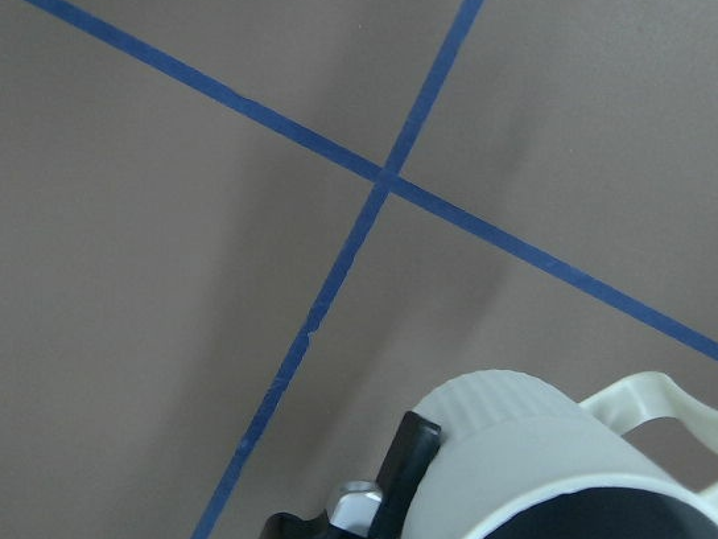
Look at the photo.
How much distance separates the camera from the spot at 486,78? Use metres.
0.346 metres
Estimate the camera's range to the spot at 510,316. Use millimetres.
363 millimetres
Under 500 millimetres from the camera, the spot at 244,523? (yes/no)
Yes
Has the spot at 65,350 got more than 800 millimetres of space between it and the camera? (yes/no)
No
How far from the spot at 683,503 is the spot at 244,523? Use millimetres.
295 millimetres
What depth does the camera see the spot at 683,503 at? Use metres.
0.154 metres
